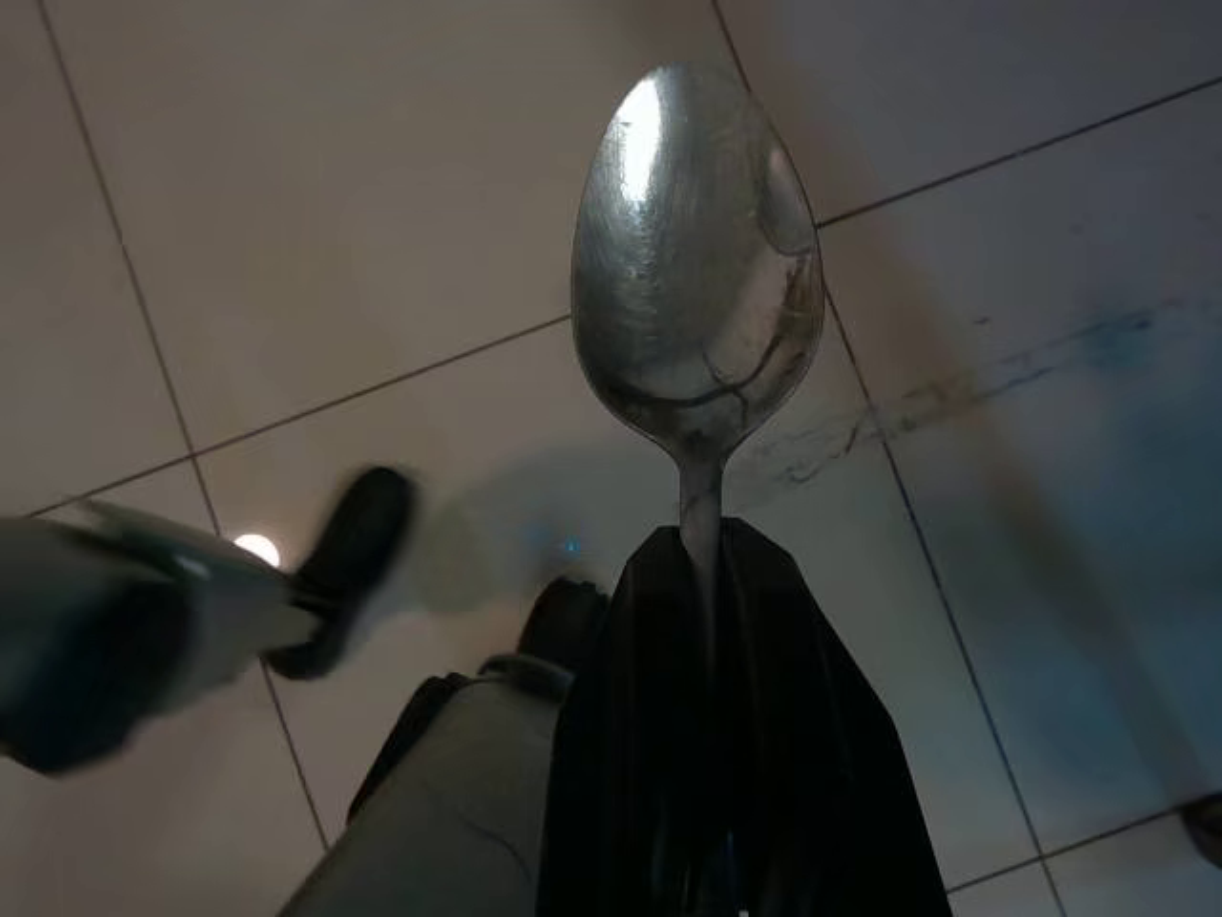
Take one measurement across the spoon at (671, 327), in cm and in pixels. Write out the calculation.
Actual span ~ 4.1 cm
Opposite edges: (571, 327), (821, 327)
Span in the image = 821 - 571 = 250 px
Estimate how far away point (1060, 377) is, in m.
0.665
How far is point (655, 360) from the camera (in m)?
0.119
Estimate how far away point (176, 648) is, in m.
0.371
